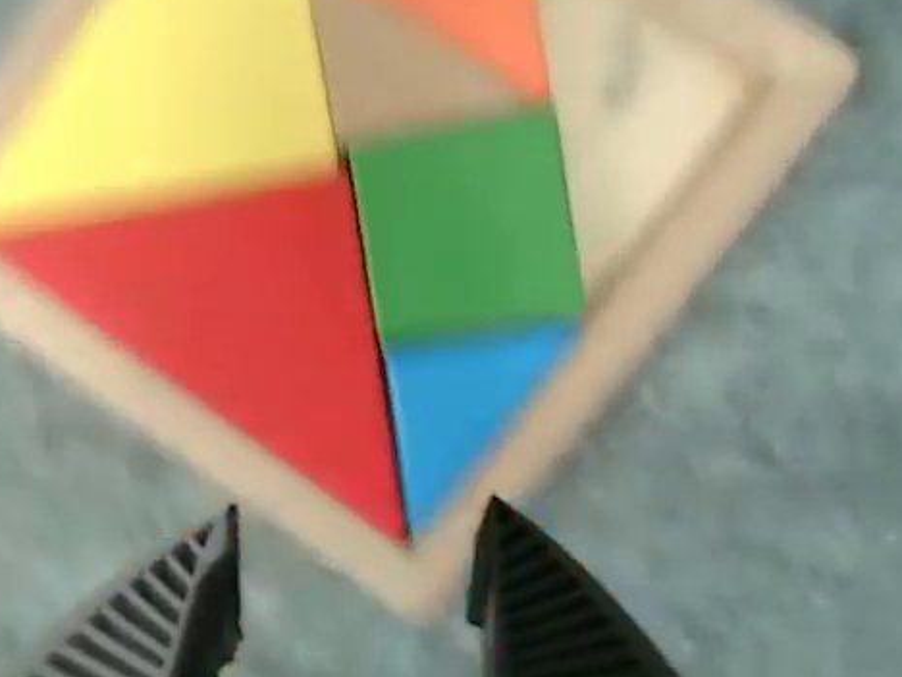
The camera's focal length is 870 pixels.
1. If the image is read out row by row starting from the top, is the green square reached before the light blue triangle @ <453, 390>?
yes
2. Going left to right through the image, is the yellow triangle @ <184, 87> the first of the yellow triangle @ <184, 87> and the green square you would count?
yes
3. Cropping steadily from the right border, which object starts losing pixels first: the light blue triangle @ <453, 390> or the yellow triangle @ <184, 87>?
the light blue triangle
